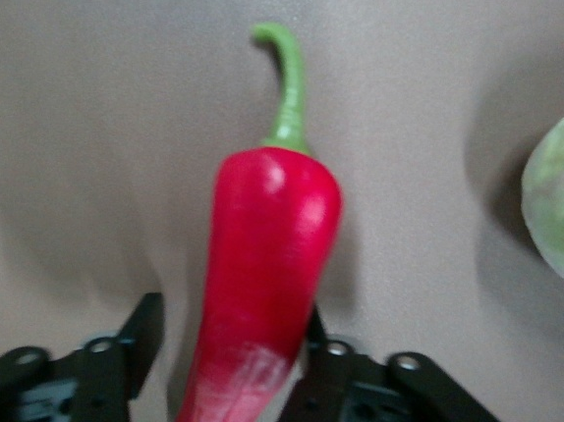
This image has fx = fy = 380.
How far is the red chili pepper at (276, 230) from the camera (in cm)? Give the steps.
Physical span ≈ 3.7 cm
Opposite edges: (212, 220), (333, 240)
Apparent span = √((333 − 212)² + (240 − 220)²) = 123 px
Depth = focal length × physical span ÷ apparent span = 380 × 3.7 ÷ 123 = 11.4 cm
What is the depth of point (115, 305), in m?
0.147
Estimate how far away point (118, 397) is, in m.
0.087
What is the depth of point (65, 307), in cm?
14.7
